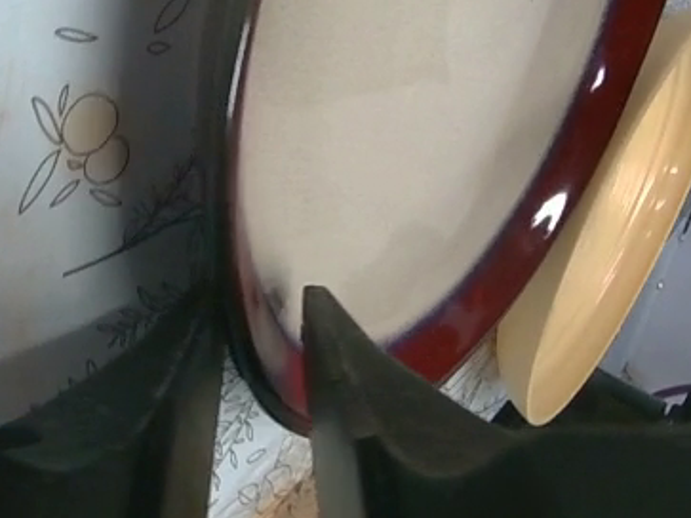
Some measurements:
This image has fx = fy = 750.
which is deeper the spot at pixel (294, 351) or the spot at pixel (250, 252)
the spot at pixel (294, 351)
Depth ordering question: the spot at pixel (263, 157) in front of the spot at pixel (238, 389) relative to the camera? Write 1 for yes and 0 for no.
1
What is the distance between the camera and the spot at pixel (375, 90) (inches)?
6.3 inches
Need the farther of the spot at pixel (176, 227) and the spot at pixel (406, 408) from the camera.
the spot at pixel (176, 227)
